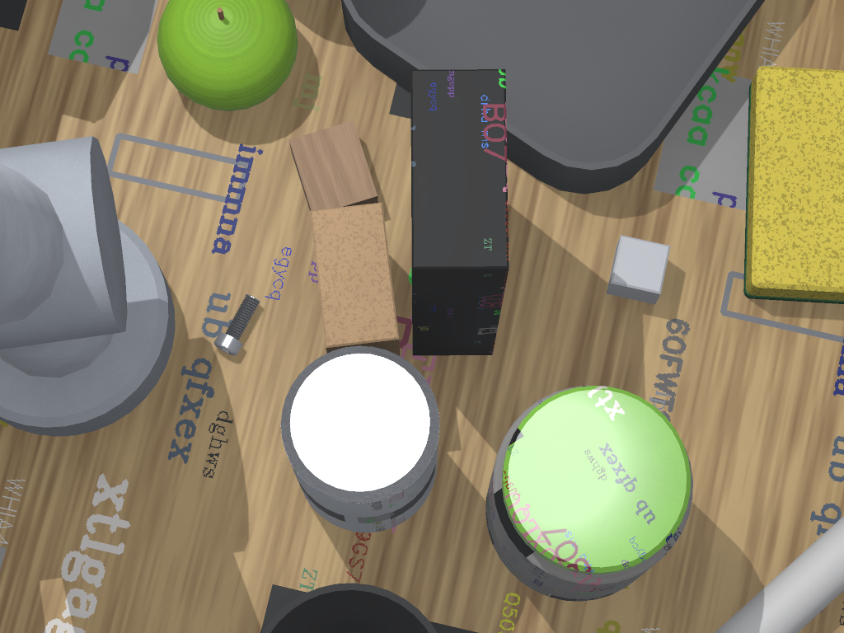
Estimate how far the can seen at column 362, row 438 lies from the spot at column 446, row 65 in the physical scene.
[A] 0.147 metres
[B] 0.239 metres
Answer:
[B] 0.239 metres
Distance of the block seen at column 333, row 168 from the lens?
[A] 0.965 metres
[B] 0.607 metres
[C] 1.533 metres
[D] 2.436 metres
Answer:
[A] 0.965 metres
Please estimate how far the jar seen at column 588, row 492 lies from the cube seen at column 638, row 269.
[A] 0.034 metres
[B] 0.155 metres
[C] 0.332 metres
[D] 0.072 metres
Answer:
[B] 0.155 metres
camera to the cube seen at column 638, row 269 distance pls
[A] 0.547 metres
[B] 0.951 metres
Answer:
[B] 0.951 metres
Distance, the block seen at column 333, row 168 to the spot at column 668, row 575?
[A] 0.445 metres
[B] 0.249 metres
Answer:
[B] 0.249 metres
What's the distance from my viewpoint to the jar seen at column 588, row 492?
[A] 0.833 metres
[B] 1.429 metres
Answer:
[A] 0.833 metres
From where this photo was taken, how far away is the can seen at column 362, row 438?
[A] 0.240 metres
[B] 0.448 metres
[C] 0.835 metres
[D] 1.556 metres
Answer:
[C] 0.835 metres
